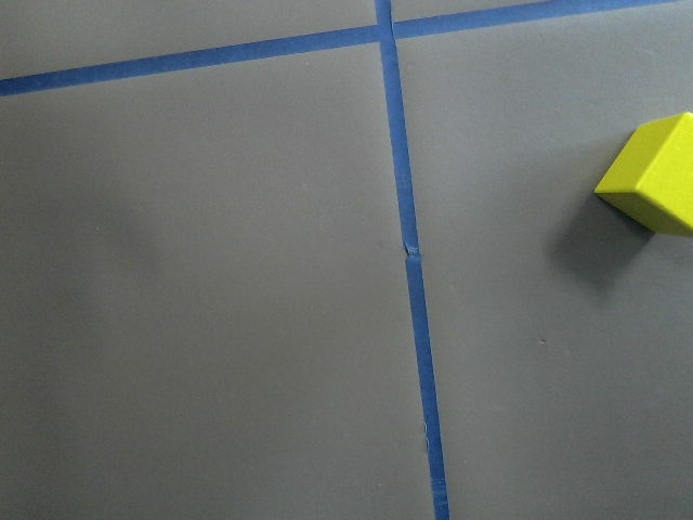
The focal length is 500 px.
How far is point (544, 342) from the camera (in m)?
0.326
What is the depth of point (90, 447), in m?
0.338
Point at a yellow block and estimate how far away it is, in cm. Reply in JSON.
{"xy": [652, 177], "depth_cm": 26.7}
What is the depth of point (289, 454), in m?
0.337
